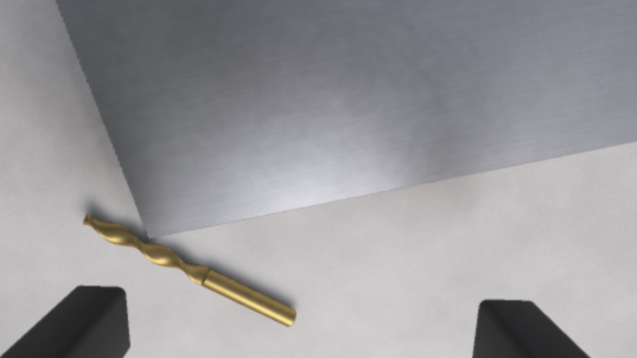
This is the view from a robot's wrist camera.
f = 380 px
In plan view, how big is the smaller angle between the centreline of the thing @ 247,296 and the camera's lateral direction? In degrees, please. 32°
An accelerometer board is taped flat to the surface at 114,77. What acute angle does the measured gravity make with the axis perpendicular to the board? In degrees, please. 0°
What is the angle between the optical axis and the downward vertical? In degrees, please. 22°
